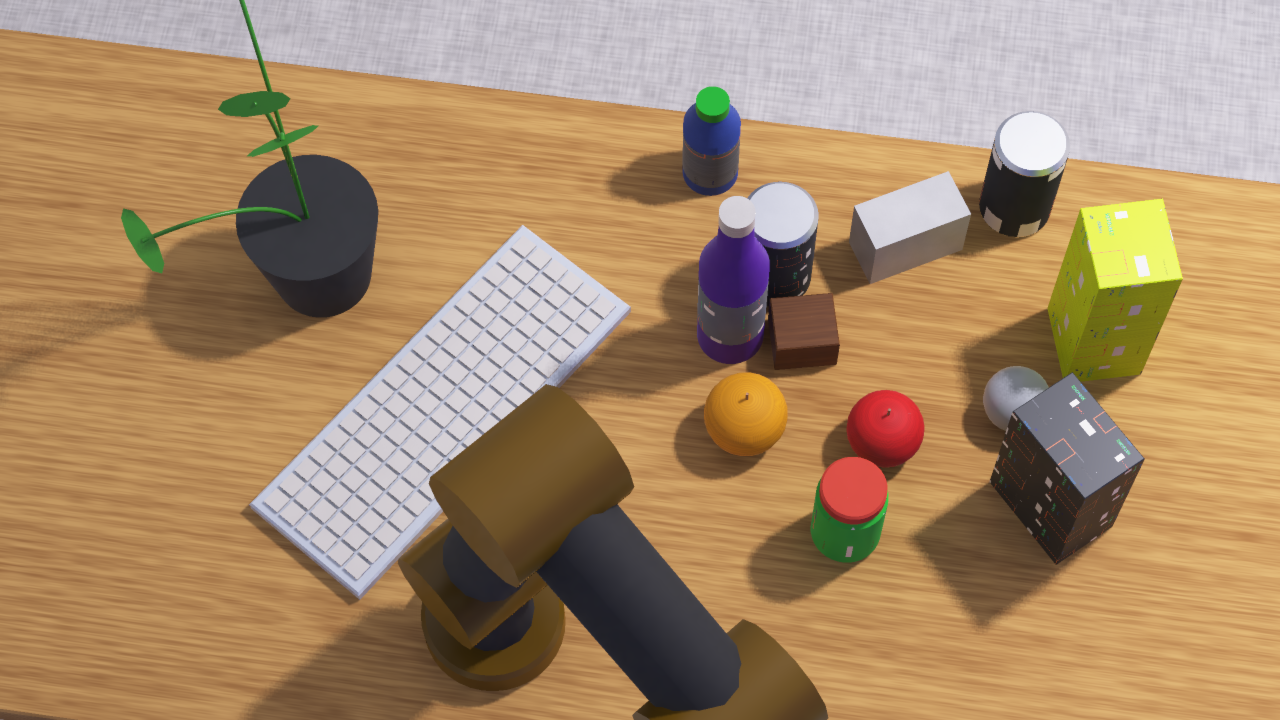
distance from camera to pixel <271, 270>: 206 cm
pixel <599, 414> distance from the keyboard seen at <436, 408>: 14 cm
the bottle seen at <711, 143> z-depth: 213 cm
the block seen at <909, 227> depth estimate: 212 cm
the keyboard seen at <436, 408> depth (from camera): 211 cm
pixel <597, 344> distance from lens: 214 cm
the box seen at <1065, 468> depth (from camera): 192 cm
